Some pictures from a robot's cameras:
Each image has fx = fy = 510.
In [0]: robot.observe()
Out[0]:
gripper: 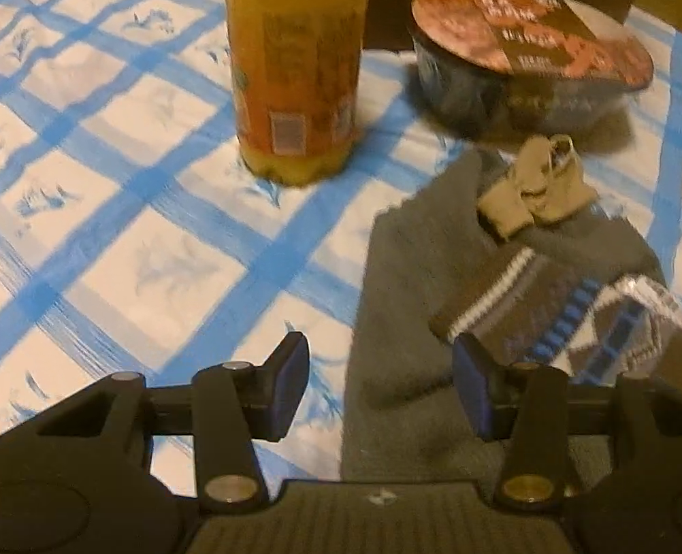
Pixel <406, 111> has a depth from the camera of 39.1 cm.
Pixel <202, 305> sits 29.2 cm from the camera.
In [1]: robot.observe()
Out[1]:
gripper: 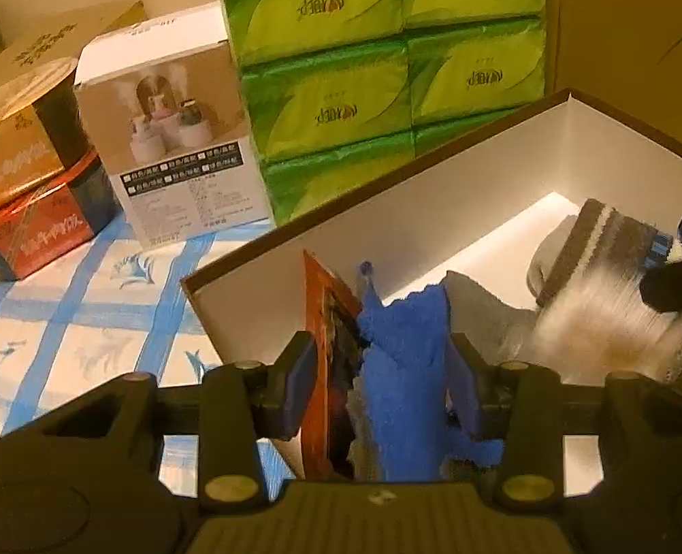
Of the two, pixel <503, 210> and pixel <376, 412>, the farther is pixel <503, 210>.
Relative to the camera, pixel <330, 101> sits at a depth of 37.4 cm.
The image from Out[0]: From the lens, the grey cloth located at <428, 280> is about 30.5 cm away.
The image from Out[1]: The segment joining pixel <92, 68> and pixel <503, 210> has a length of 36.4 cm.
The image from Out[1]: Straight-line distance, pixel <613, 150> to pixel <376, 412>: 28.8 cm.
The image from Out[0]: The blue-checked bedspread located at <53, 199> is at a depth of 32.4 cm.
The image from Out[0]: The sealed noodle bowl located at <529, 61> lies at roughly 30.5 cm from the camera.
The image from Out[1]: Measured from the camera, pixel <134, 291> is 43.2 cm away.
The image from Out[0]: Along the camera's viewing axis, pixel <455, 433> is 24.8 cm out.
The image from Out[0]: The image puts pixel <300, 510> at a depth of 6.2 cm.
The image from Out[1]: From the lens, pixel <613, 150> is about 36.5 cm away.
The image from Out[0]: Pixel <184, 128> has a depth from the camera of 37.0 cm.
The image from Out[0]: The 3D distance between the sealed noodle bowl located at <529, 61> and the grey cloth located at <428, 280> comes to 16.4 cm.
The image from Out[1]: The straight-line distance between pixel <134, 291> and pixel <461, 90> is 33.4 cm.
